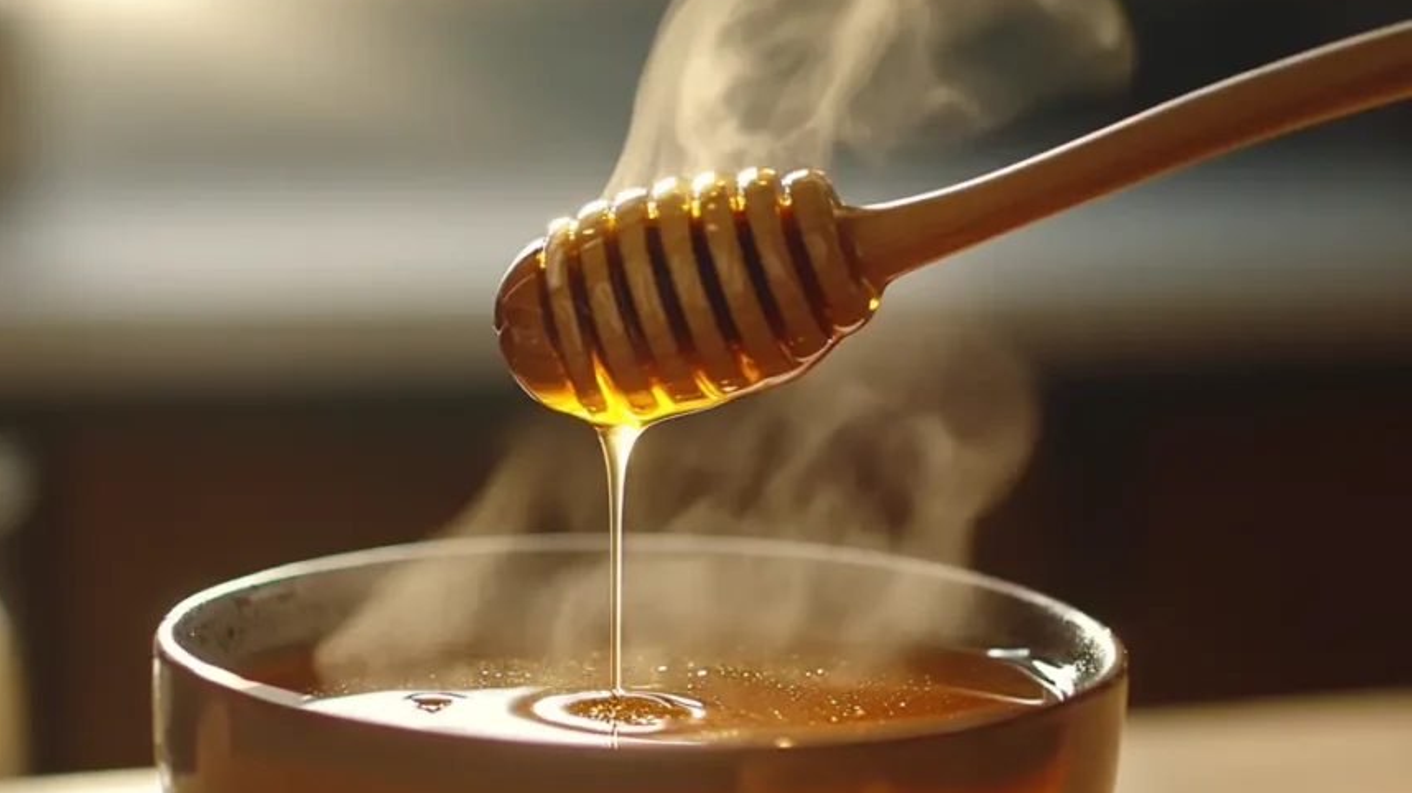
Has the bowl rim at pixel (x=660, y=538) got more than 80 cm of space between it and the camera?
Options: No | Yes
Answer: No
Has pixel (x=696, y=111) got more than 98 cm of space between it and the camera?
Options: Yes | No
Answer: No
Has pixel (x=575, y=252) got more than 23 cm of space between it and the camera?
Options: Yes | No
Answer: Yes
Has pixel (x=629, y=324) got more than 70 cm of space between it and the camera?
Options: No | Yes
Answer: No
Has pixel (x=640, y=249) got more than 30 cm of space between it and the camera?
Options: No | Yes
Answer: Yes
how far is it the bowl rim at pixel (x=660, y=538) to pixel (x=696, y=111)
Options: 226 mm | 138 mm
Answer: 138 mm
